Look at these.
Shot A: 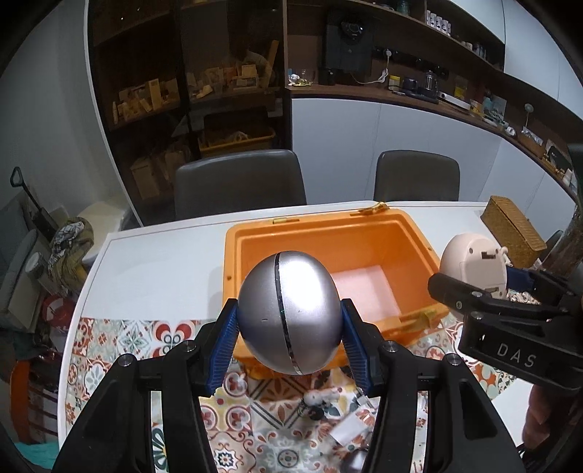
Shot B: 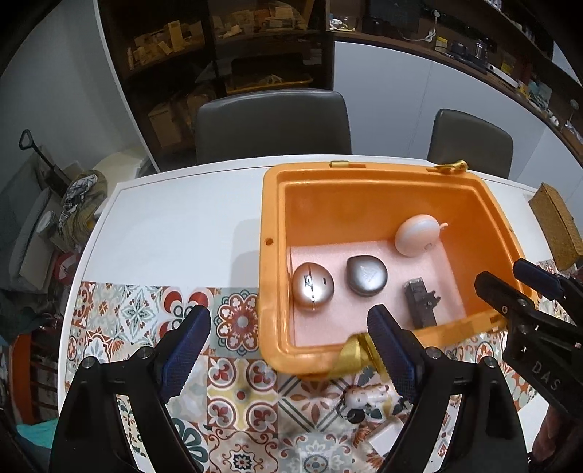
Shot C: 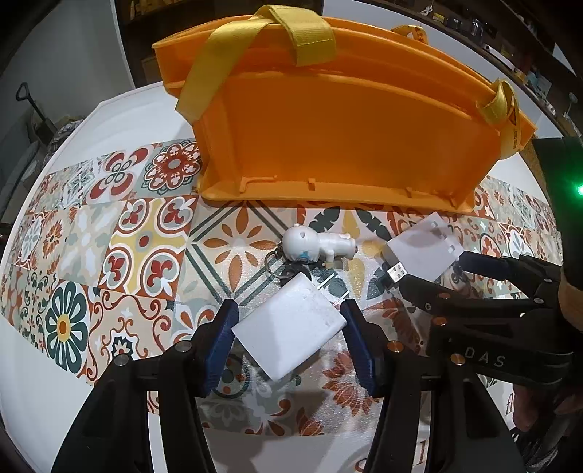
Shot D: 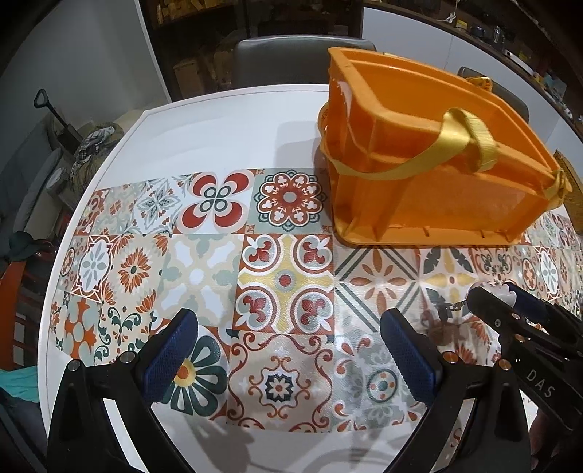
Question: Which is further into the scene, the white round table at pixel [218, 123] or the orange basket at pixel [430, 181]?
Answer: white round table

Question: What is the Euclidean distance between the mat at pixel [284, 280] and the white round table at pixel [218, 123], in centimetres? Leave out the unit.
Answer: 31.5

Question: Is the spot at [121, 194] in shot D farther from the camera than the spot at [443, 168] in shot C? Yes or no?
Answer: yes

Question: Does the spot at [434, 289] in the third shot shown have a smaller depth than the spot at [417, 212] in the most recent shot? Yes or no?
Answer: yes

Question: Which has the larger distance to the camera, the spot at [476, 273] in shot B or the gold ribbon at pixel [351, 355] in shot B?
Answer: spot at [476, 273] in shot B

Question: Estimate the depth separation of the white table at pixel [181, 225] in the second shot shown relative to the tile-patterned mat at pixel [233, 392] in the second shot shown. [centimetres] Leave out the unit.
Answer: 14.3

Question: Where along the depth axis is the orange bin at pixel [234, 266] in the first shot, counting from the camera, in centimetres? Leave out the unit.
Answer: 27.2

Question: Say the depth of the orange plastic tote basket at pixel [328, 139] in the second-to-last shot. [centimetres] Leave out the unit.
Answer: 13.9

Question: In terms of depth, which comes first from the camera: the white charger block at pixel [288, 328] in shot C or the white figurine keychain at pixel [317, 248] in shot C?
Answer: white charger block

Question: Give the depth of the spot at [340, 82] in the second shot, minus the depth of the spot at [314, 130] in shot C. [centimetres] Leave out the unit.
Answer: 47.9

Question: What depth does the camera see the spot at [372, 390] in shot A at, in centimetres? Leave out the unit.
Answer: 5.9

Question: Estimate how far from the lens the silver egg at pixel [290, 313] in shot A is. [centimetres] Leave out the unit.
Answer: 9.3

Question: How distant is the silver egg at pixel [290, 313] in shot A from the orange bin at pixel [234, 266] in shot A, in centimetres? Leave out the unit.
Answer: 19.3

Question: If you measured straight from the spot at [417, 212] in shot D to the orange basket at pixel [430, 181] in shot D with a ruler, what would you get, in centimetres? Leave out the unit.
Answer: 5.1

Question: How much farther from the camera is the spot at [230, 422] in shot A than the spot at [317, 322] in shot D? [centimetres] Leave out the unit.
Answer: 6.0

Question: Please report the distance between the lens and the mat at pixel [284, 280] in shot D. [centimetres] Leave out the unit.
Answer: 21.0

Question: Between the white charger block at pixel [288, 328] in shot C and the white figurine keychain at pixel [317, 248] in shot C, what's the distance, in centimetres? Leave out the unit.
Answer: 6.7

